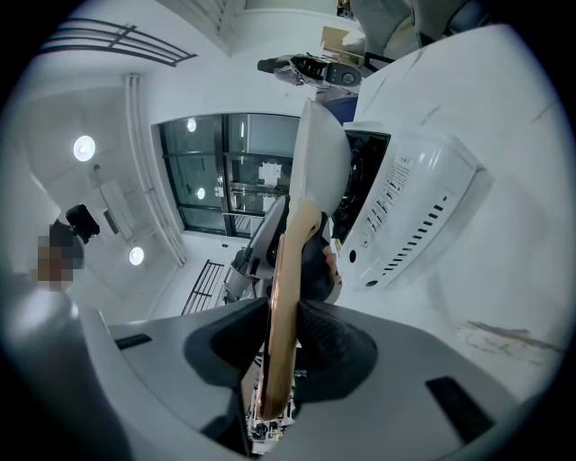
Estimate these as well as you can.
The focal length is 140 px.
**Question:** What's the depth of the point at column 287, row 154 in this frame? No need to be exact. Reply in plain English.
**Answer:** 2.8 meters from the camera.

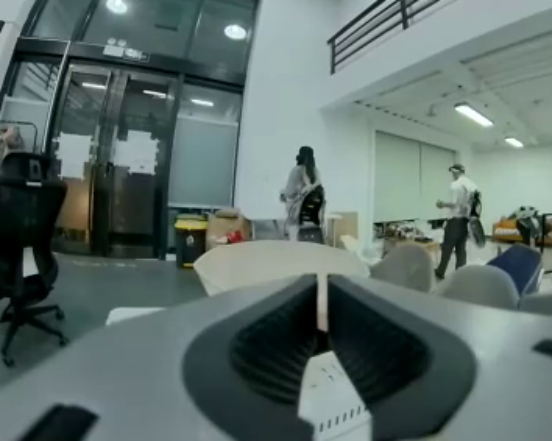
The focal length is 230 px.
**Question:** What's the depth of the point at column 178, row 268 in this frame? No need to be exact. Reply in plain English.
**Answer:** 2.9 meters from the camera.

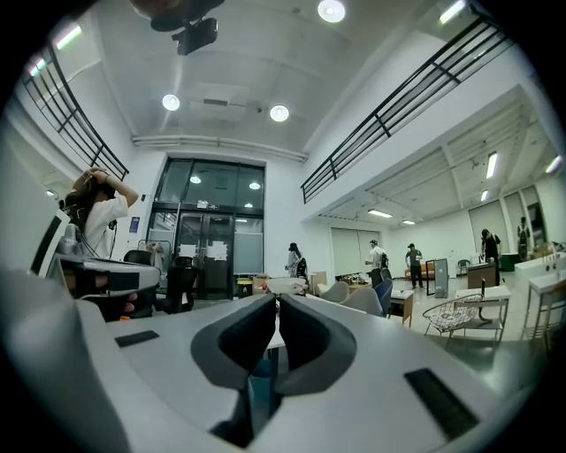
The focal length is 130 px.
**Question:** What's the depth of the point at column 346, row 116 in this frame? No need to be exact. Reply in plain English.
**Answer:** 2.5 meters from the camera.

